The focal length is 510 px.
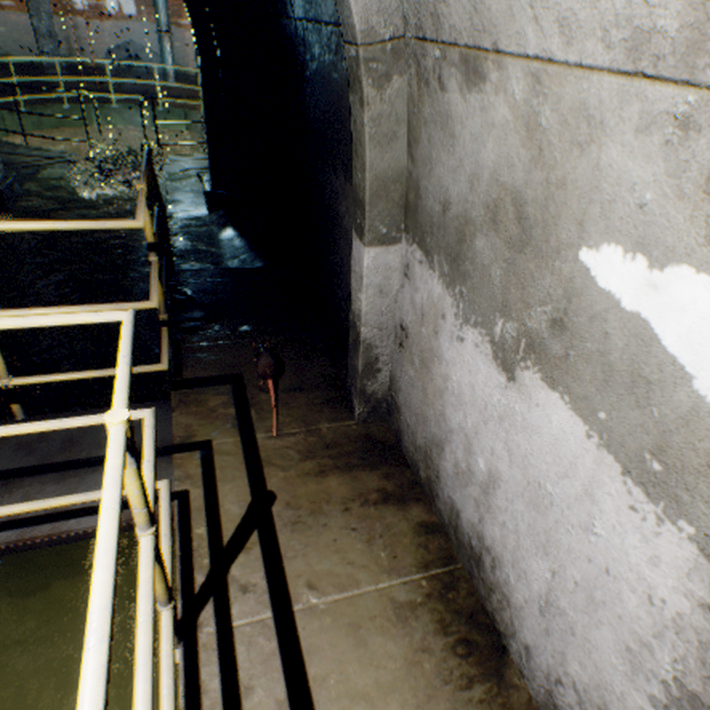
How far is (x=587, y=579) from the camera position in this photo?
1.65 meters

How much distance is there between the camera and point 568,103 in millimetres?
1434

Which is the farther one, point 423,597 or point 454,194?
point 423,597

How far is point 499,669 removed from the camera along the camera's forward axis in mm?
2151

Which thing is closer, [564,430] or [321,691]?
[564,430]

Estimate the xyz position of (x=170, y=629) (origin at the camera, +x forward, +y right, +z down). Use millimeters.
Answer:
(2000, -710, 1075)

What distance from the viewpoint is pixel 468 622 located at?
91.8 inches

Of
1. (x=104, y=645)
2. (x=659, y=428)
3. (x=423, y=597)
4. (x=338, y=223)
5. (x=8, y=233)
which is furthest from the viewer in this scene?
(x=8, y=233)

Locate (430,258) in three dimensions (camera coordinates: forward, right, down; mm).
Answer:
(2591, 391, -476)

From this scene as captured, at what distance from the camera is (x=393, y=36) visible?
2.39 meters

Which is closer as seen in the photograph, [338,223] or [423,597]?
[423,597]

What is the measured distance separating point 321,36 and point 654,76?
3236 millimetres

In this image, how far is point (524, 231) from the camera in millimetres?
1771

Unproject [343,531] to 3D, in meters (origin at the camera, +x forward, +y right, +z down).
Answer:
(2.76, -0.05, 0.97)

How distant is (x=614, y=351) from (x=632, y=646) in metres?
0.92

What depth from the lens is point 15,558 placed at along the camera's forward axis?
3.66 meters

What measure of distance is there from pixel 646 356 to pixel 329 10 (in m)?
3.18

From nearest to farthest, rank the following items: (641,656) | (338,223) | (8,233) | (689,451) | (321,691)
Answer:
(689,451) < (641,656) < (321,691) < (338,223) < (8,233)

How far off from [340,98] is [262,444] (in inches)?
95.4

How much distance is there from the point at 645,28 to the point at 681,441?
37.8 inches

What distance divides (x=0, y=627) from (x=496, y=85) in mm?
3998

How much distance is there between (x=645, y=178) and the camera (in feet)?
4.02

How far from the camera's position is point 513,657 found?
85.9 inches
